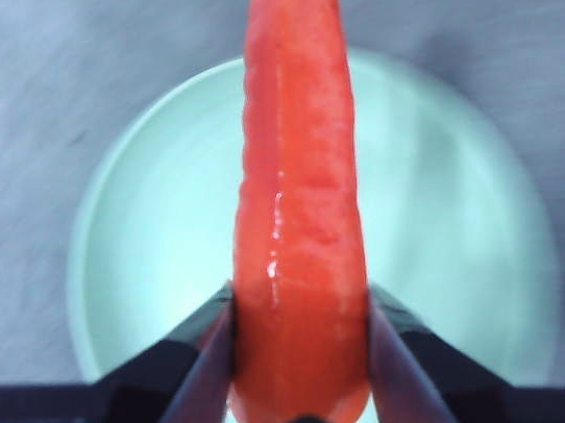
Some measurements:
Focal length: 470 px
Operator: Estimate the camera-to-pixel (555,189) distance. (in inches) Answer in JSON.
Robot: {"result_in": 8.0}
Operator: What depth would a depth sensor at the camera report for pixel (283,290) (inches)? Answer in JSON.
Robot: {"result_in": 4.2}
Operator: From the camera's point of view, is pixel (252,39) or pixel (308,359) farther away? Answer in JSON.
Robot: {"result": "pixel (252,39)"}
